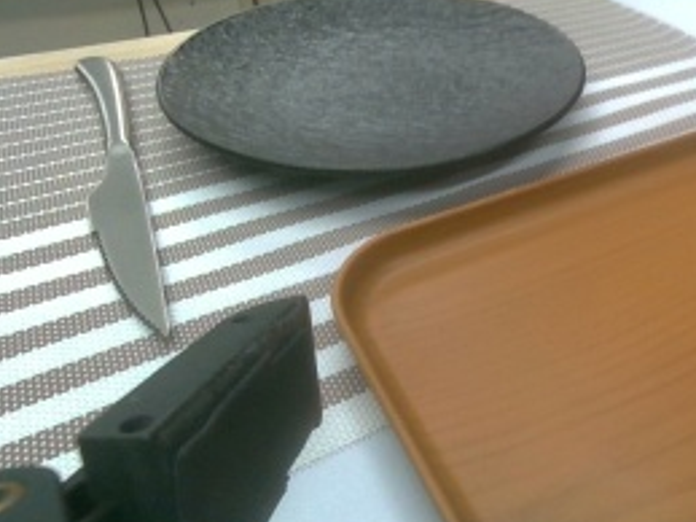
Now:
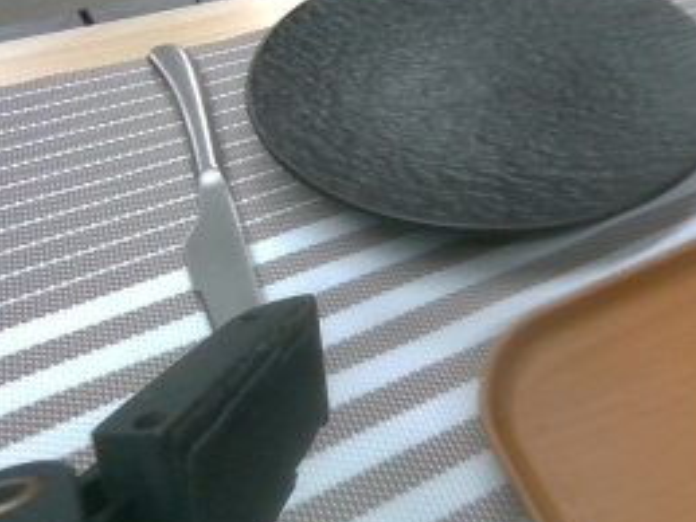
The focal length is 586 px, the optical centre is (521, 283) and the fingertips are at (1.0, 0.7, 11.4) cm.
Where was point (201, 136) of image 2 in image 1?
[115, 121]
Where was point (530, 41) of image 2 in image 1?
[422, 52]
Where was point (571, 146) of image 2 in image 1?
[445, 122]
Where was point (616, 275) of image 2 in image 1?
[471, 207]
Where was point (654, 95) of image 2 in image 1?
[522, 85]
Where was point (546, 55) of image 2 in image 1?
[434, 61]
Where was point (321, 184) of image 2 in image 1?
[214, 141]
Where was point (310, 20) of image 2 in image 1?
[225, 35]
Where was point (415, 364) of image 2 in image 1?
[287, 282]
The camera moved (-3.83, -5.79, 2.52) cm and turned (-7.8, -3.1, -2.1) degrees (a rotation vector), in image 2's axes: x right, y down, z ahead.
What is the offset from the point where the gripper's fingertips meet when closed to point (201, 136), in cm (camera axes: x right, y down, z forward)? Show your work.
In image 1: (115, 121)
Lens distortion: small
Corrected for the turn = (115, 121) rotated by (7.8, 3.1, 2.1) degrees = (149, 24)
Shift in y = 24 - 136 = -112 px
Pixels from centre = 24 - 283 = -259 px
Depth = (focal length * move down - pixels from centre * move ahead) / shift = (586 * (-5.79) - (-259) * 2.52) / (-112) = (-3392.94 - (-652.68)) / (-112) = -2740.26 / (-112) = 24.5 cm
Right of the camera = (x - centre x) * depth / focal length = (201 - 521) * 24.5 / 586 = -13.4 cm
Down from the camera = (y - centre y) * depth / focal length = (136 - 283) * 24.5 / 586 = -6.1 cm
From the fingertips = (right, down, depth) - fingertips = (-13.4, -6.1, 24.5) - (1.0, 0.7, 11.4) = (-14.4, -6.8, 13.1) cm
Would the fingertips close on that exact spot? no
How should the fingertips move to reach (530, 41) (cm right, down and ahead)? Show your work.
In image 1: (422, 52)
Lens distortion: small
Corrected for the turn = (422, 52) rotated by (7.8, 3.1, 2.1) degrees = (459, -47)
Shift in y = -47 - 41 = -88 px
Pixels from centre = -47 - 283 = -330 px
Depth = (focal length * move down - pixels from centre * move ahead) / shift = (586 * (-5.79) - (-330) * 2.52) / (-88) = (-3392.94 - (-831.6)) / (-88) = -2561.34 / (-88) = 29.1 cm
Right of the camera = (x - centre x) * depth / focal length = (530 - 521) * 29.1 / 586 = 0.4 cm
Down from the camera = (y - centre y) * depth / focal length = (41 - 283) * 29.1 / 586 = -12.0 cm
From the fingertips = (right, down, depth) - fingertips = (0.4, -12.0, 29.1) - (1.0, 0.7, 11.4) = (-0.6, -12.7, 17.7) cm
Would the fingertips close on that exact spot? no
